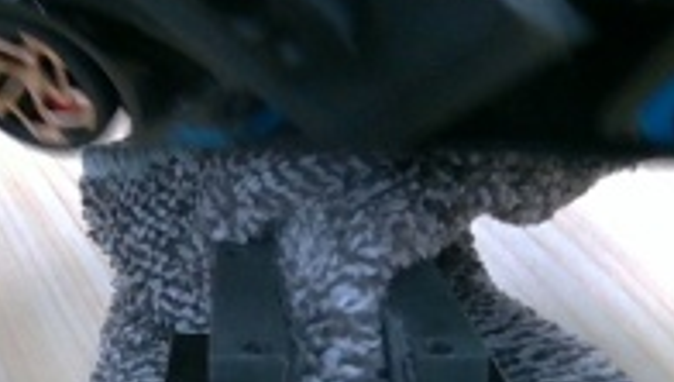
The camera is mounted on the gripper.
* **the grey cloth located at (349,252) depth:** 0.089 metres.
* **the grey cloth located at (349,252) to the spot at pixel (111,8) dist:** 0.038 metres.
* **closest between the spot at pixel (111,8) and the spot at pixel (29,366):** The spot at pixel (111,8).
